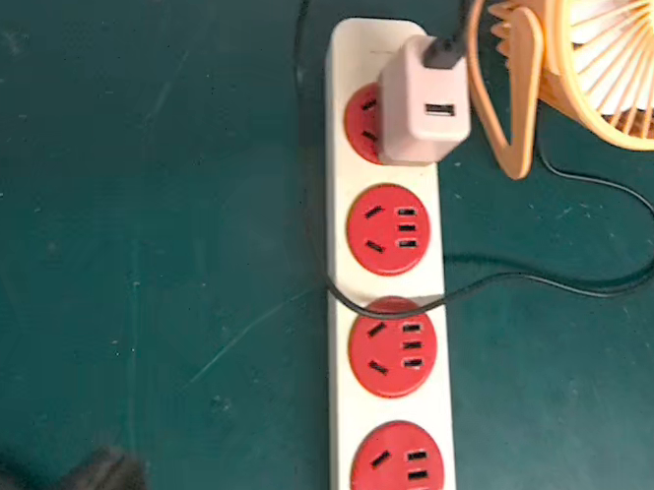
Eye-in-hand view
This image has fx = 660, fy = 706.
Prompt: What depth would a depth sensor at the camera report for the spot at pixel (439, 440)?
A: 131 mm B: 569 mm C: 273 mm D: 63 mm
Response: C: 273 mm

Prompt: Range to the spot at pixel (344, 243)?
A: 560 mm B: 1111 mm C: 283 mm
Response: C: 283 mm

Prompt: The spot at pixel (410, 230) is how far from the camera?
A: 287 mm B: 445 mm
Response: A: 287 mm

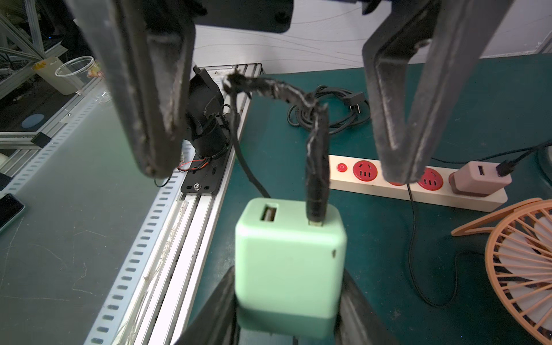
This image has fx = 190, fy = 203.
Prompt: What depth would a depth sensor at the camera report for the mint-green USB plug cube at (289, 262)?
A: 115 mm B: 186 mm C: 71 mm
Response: C: 71 mm

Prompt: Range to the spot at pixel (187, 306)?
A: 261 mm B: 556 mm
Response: A: 261 mm

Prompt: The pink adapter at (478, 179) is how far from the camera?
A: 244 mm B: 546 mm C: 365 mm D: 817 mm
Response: A: 244 mm

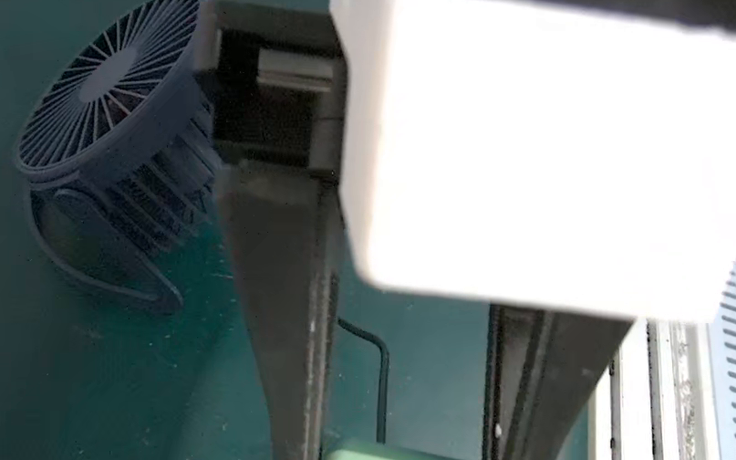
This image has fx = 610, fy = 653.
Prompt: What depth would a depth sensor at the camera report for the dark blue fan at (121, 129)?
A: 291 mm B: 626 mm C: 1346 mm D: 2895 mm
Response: A: 291 mm

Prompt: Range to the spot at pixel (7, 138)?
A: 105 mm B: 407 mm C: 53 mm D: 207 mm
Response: B: 407 mm

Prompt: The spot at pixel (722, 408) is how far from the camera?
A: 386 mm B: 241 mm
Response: A: 386 mm

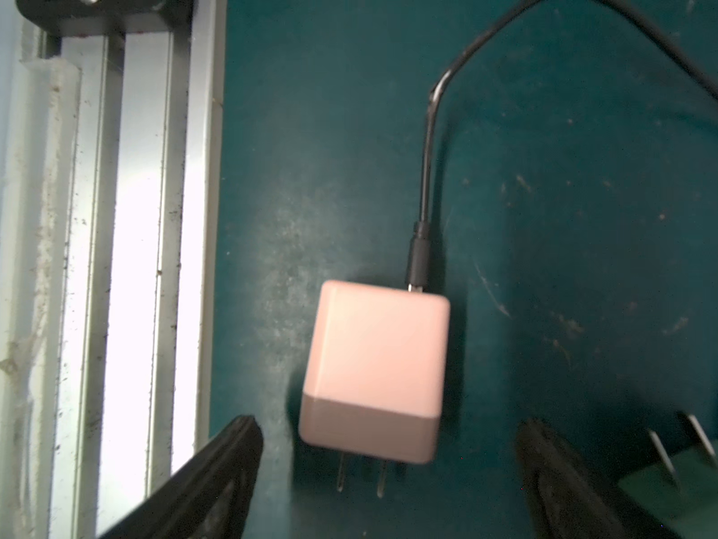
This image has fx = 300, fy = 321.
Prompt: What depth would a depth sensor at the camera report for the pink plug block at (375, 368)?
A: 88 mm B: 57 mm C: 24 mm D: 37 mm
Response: A: 88 mm

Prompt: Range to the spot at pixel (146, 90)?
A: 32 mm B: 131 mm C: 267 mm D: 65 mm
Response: B: 131 mm

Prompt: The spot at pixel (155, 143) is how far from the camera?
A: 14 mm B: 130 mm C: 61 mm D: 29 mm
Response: B: 130 mm

